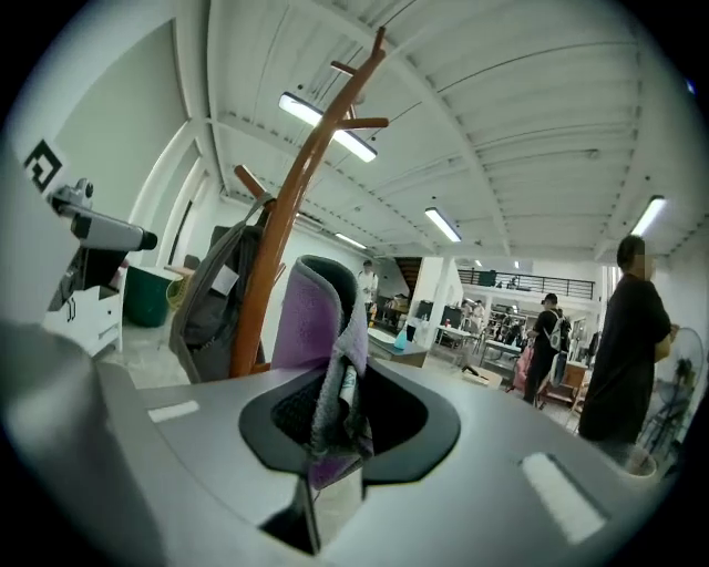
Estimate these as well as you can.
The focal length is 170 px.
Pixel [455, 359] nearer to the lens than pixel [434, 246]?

yes

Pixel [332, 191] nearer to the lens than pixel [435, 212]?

no

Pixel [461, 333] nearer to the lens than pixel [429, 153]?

no

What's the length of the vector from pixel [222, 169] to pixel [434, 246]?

5.34 m

